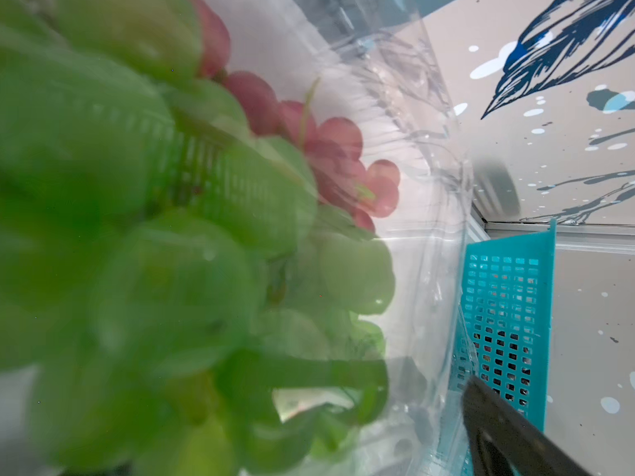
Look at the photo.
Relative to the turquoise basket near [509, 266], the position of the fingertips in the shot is lower.
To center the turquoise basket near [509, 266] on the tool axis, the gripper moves 23.4 centimeters to the right and 10.9 centimeters down.
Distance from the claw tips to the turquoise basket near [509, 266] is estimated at 34.8 centimeters.
